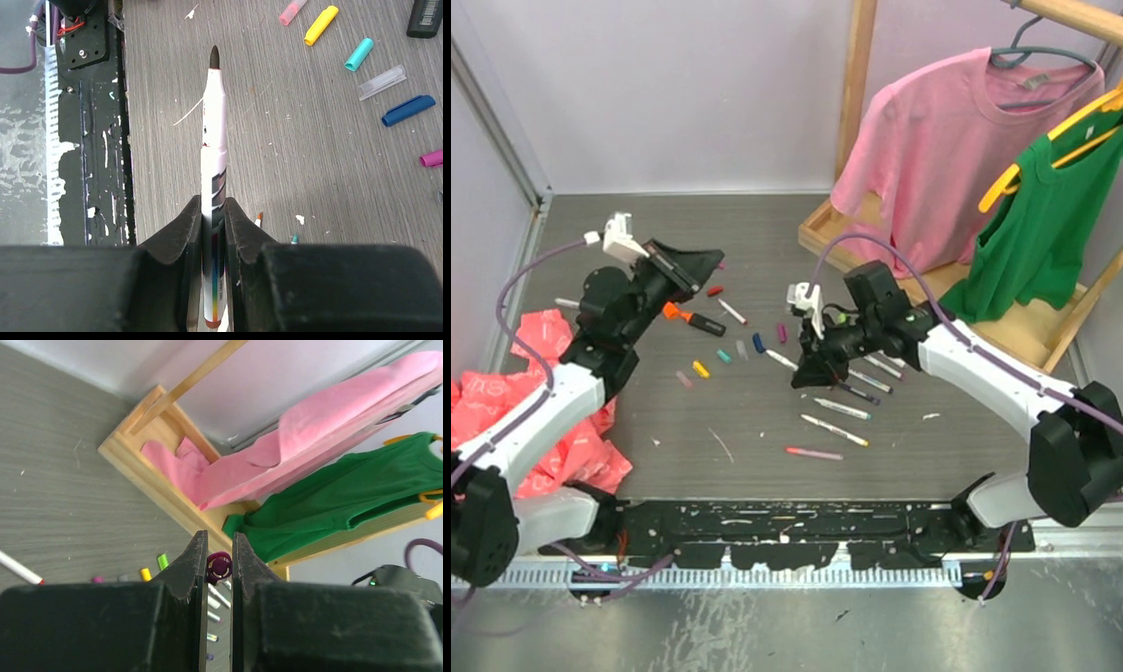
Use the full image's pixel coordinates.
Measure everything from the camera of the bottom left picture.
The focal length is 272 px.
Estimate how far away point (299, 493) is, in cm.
72.2
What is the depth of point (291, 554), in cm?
75.4
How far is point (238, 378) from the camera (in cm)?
65.9
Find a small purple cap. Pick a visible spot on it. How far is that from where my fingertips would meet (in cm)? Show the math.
Where the fingertips would meet: at (217, 537), depth ≈ 14.9 cm
Small purple cap: at (219, 566), depth ≈ 12.3 cm
Forward = object depth - fingertip depth = 12.3 - 14.9 = -2.6 cm
Right of the fingertips ≈ 0.1 cm
Down from the fingertips ≈ 1.0 cm
Straight-line distance = √(forward² + right² + down²) = √((-2.6)² + 0.1² + 1.0²) = 2.8 cm
